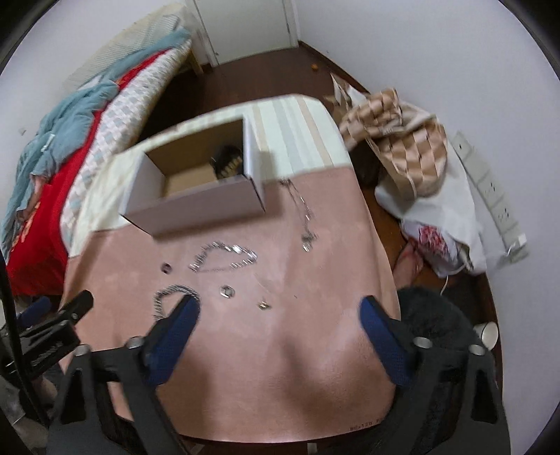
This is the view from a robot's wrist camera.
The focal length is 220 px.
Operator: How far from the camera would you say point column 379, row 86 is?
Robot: ~0.812 meters
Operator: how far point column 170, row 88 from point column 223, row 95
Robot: ~0.921 meters
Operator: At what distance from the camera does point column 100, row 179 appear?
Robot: ~0.385 meters
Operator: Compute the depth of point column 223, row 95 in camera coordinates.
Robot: ~1.265 meters
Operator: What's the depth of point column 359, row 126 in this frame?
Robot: ~0.536 meters
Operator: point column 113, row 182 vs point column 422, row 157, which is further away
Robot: Point column 422, row 157
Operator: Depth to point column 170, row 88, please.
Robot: ~1.593 meters
